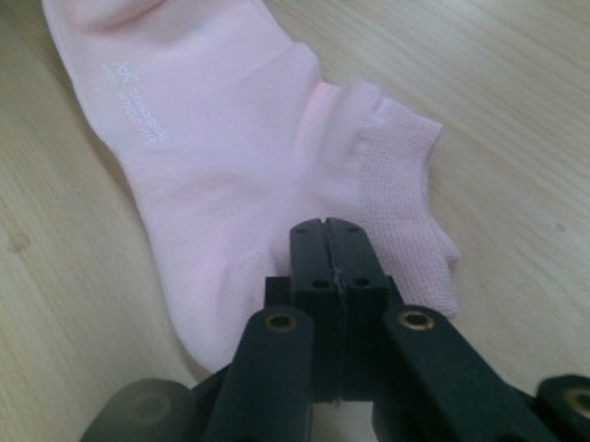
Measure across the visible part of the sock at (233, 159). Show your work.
Actual size: about 8.7 cm
Edges: (131, 184), (417, 117)
Size in the image = sqrt((417 - 131)^2 + (184 - 117)^2) = 294 px
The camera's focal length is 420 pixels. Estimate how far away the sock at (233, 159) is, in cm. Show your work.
Depth = focal length * actual size / size in the image = 420 * 8.7 / 294 = 12.4 cm
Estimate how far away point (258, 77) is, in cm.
15.1
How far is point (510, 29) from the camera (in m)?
0.195
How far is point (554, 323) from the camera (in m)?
0.114
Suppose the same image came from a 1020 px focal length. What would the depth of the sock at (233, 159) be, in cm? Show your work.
Depth = focal length * actual size / size in the image = 1020 * 8.7 / 294 = 30.2 cm
